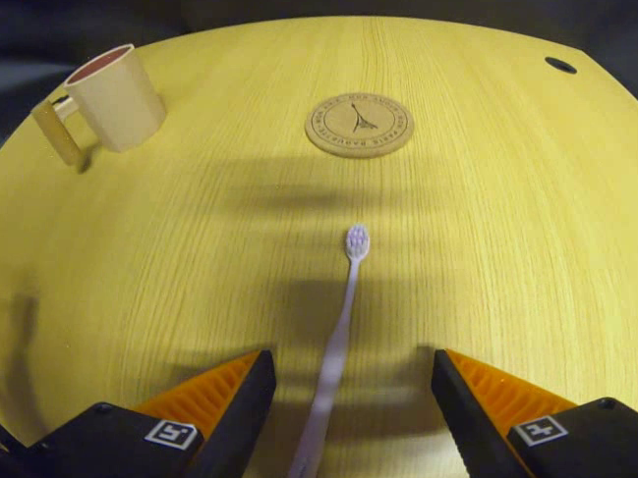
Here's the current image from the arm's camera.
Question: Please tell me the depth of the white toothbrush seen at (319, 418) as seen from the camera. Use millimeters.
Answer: About 137 millimeters from the camera.

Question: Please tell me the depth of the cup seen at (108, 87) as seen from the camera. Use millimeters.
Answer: About 193 millimeters from the camera.

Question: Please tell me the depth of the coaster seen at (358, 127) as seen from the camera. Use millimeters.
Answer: About 253 millimeters from the camera.

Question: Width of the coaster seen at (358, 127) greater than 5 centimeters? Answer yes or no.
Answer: yes

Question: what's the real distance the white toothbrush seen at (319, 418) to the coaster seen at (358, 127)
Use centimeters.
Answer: 24.0 centimeters

